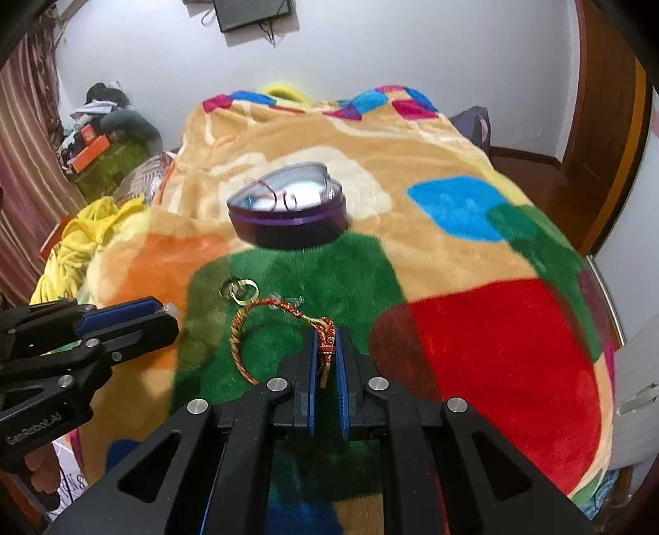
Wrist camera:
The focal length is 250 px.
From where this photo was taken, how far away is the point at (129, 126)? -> The point at (129, 126) sits about 110.6 centimeters away.
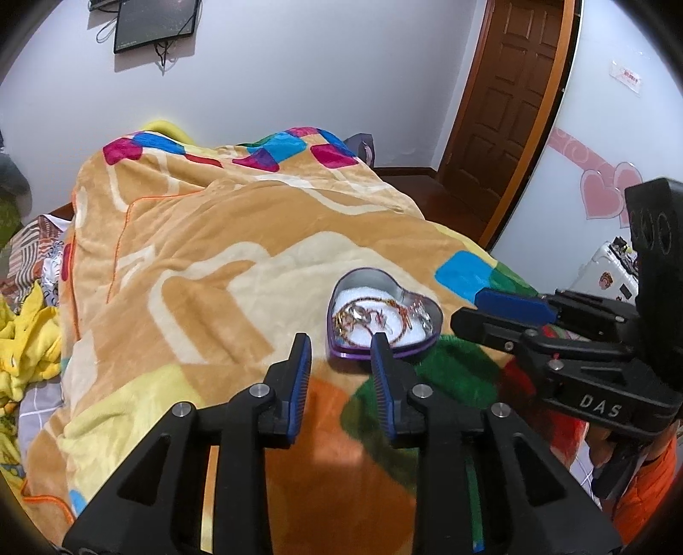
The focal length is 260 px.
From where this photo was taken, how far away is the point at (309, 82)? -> The point at (309, 82) sits about 115.9 centimeters away.
